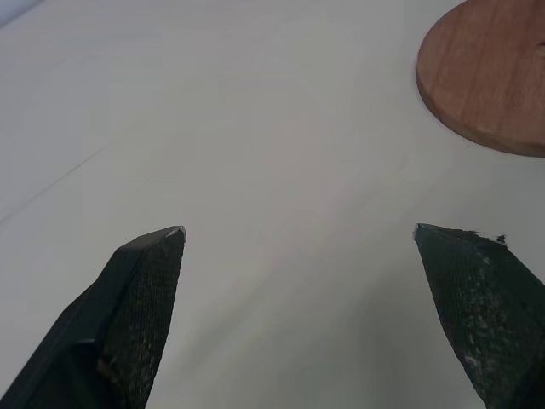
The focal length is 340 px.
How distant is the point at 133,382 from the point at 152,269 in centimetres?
2.3

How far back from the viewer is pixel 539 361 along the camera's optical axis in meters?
0.06

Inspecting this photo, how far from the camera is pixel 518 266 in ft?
0.22

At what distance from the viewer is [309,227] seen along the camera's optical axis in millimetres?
169

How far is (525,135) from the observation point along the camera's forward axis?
170mm

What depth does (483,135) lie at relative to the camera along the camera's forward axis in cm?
17.7

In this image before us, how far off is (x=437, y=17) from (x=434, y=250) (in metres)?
0.23

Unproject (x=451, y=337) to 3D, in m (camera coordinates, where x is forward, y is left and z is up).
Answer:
(0.080, -0.043, -0.032)

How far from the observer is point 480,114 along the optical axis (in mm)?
183

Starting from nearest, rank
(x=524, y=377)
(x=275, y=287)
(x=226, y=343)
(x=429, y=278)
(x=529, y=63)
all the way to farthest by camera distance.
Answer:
(x=524, y=377) → (x=429, y=278) → (x=226, y=343) → (x=275, y=287) → (x=529, y=63)

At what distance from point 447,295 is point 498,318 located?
0.02 meters

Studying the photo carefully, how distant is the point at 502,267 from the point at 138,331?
7.5 centimetres

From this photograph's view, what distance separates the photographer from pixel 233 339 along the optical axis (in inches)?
5.15

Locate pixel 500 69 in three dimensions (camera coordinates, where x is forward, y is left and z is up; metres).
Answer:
(0.195, -0.134, 0.080)

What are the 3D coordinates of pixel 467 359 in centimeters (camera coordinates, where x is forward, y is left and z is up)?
(7.4, -4.4, -3.4)

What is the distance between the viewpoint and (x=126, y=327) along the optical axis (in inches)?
2.49

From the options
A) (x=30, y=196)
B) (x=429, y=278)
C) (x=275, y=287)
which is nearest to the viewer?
(x=429, y=278)

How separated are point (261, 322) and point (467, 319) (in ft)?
0.27

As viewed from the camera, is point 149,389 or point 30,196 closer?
point 149,389

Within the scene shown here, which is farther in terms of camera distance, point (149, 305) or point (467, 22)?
point (467, 22)

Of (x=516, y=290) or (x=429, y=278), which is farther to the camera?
(x=429, y=278)

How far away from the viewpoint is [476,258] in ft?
0.23
